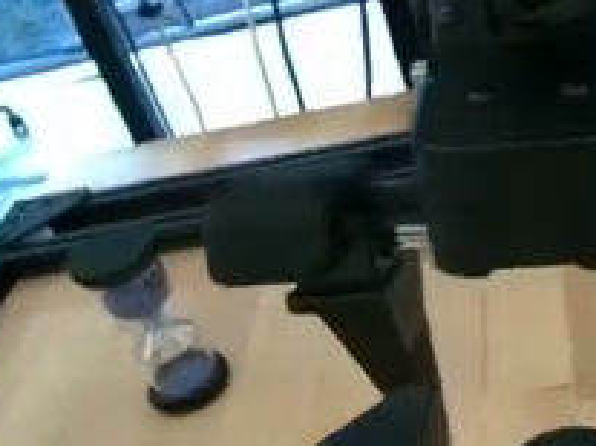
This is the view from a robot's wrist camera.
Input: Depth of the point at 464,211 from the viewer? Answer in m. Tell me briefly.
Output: Looks like 0.192 m.
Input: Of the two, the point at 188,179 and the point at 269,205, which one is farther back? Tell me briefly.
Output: The point at 188,179 is further away.
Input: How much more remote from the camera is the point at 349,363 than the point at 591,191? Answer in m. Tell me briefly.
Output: The point at 349,363 sits 0.338 m further back.
